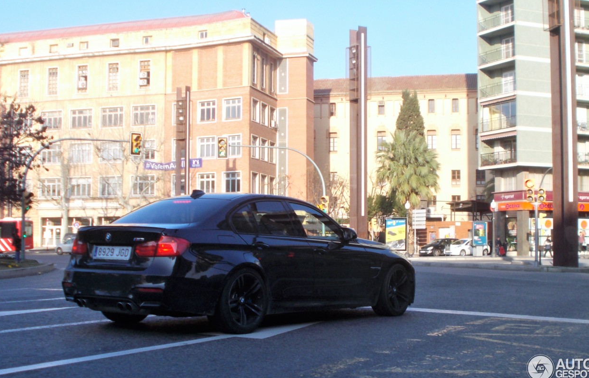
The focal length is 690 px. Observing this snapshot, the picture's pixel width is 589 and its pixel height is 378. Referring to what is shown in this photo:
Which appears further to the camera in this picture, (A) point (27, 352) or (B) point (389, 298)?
(B) point (389, 298)

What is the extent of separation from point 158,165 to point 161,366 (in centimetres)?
4010

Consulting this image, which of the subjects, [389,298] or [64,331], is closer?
[64,331]

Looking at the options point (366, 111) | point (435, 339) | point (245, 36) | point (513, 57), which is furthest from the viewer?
point (245, 36)

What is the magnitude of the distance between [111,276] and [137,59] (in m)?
63.0

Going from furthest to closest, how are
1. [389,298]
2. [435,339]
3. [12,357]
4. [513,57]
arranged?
1. [513,57]
2. [389,298]
3. [435,339]
4. [12,357]

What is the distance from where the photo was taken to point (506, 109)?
5425 centimetres

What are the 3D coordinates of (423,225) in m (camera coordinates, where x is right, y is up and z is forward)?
(8.87, -2.49, 47.21)

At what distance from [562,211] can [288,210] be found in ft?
69.3

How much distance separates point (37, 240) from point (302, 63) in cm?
3218

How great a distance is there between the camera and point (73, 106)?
67.3 m

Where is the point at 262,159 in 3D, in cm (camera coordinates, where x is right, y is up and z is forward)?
(-308, 285, 6531)

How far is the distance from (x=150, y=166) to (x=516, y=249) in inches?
1151

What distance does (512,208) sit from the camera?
5374 centimetres

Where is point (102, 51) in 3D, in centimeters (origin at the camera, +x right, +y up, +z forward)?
(-1876, 1347, 6690)

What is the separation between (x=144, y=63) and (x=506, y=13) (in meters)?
33.6

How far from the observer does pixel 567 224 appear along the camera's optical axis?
1029 inches

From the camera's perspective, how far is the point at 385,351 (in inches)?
236

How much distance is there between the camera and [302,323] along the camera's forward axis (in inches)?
306

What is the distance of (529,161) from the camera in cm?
5262

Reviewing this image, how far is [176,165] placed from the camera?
4014 centimetres

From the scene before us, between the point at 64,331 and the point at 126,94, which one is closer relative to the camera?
the point at 64,331

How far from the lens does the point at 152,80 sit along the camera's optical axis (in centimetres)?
6597
